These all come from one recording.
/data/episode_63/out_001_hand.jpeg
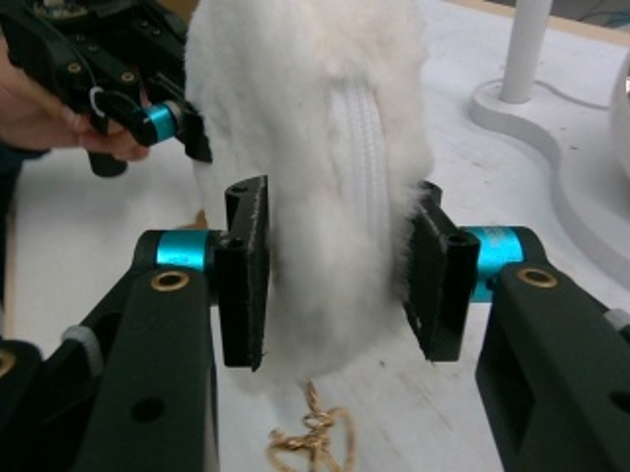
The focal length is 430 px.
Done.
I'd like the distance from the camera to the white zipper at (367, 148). I'd estimate 10 centimetres.
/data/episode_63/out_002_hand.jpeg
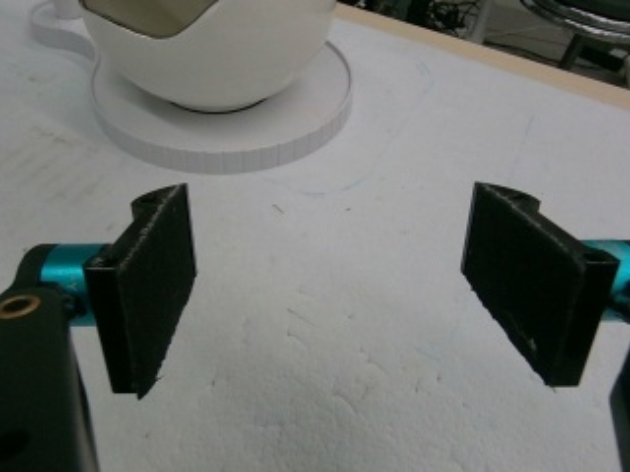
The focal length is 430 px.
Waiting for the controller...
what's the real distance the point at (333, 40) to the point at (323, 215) The distance is about 19 centimetres.
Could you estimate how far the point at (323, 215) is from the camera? It's 22 centimetres away.
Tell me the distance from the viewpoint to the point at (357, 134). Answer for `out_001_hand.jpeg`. 10 centimetres, roughly.
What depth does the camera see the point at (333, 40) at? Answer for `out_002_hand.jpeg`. Depth: 34 centimetres.
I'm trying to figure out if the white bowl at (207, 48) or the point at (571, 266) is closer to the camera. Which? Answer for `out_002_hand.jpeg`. The point at (571, 266), by the look of it.
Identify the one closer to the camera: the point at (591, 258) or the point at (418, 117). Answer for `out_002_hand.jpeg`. The point at (591, 258) is nearer the lens.
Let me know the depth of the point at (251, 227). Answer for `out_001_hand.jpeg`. Around 9 centimetres.
